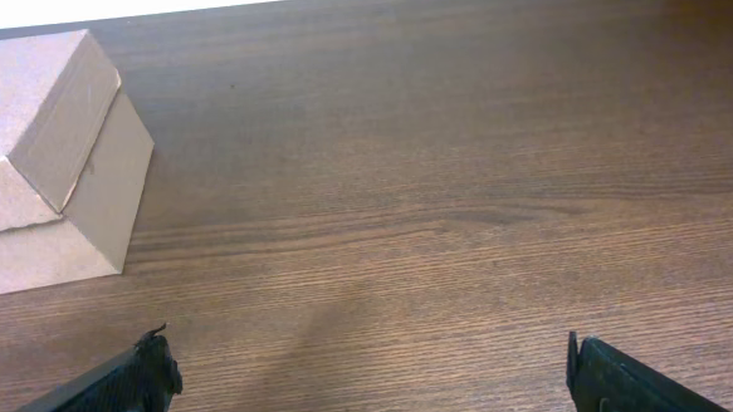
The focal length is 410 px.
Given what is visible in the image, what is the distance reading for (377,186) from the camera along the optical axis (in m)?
0.305

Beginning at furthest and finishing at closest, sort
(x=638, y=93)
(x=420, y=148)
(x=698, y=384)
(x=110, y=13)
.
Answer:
1. (x=110, y=13)
2. (x=638, y=93)
3. (x=420, y=148)
4. (x=698, y=384)

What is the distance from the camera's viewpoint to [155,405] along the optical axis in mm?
87

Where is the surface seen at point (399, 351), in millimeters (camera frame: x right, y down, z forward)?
(18, 79, 221)

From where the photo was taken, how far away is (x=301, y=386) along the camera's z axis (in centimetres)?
21.2

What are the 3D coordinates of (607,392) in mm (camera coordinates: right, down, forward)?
(48, 37, 79)

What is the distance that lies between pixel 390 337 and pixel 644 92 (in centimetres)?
33.4

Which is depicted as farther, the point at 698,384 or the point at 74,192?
the point at 74,192

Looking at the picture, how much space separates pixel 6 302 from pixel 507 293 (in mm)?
308

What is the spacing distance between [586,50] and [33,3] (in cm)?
66.3

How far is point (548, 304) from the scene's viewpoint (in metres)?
0.234

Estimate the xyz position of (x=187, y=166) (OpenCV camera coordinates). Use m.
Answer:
(-0.144, -0.032, 0.333)

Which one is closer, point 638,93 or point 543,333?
point 543,333

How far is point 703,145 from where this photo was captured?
31.7cm

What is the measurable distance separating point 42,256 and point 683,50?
1.906 ft

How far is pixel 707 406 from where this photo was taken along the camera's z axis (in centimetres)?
6.2

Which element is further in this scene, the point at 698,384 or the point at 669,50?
the point at 669,50

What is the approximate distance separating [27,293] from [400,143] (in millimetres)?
277

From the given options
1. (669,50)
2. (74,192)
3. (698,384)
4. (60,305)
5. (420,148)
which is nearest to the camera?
(698,384)

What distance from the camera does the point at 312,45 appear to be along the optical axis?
1.505ft

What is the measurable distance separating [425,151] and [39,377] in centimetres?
28.5

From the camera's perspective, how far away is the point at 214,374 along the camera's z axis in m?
0.218

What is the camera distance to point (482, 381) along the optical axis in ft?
0.682
